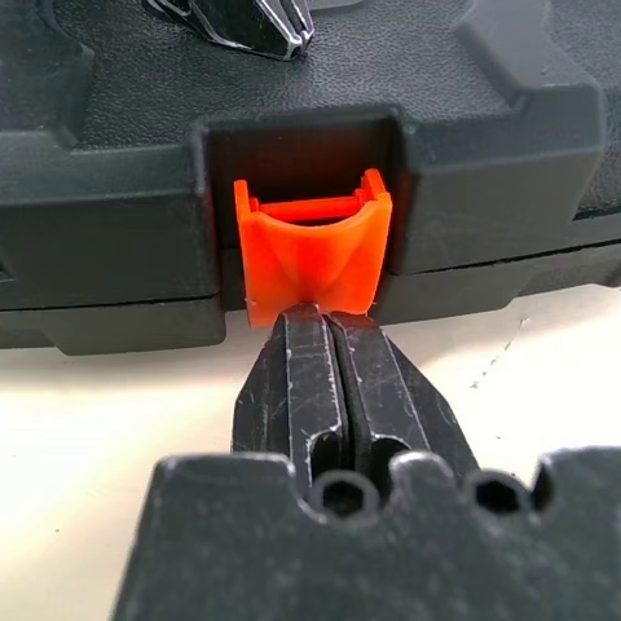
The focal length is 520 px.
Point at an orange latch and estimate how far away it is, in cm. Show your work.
Position in the image: (311, 251)
Edges: (242, 253), (386, 242)
Size in pixels = √((386 - 242)² + (253 - 242)²) = 144 px
True size ≈ 2.7 cm
Distance from the camera = focal length · true size / size in pixels = 520 · 2.7 / 144 = 9.8 cm
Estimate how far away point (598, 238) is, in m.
0.113
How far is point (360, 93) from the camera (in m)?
0.093
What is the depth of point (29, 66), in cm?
9.5
